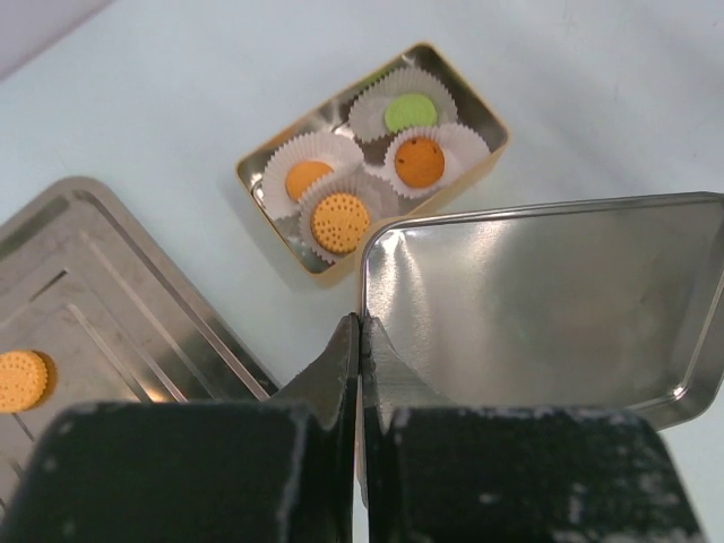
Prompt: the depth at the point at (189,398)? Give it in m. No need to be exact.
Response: 0.35 m

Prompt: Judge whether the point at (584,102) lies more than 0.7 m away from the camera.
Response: No

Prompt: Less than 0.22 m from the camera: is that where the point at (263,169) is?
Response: No

